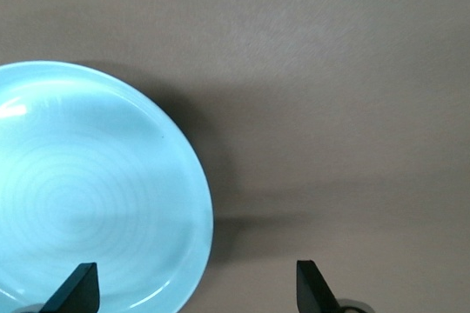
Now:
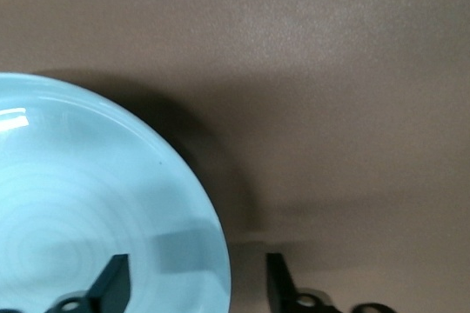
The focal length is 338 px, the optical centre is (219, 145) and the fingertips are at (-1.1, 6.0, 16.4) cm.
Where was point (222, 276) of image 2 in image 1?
[205, 247]
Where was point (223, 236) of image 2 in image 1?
[212, 213]
